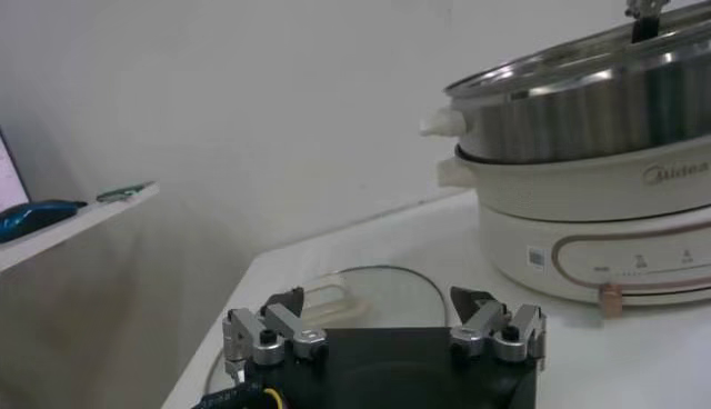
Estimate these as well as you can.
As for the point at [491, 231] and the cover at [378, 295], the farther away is the cover at [378, 295].
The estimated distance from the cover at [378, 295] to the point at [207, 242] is four hundred eighty-two millimetres.
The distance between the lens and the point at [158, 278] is eight hundred twenty-seven millimetres.
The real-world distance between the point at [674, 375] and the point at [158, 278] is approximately eight hundred eighty-nine millimetres.
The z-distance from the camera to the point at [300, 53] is six hundred seventy-one millimetres.
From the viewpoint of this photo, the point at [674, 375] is two hundred fifty-four millimetres away.
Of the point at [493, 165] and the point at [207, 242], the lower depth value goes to the point at [493, 165].
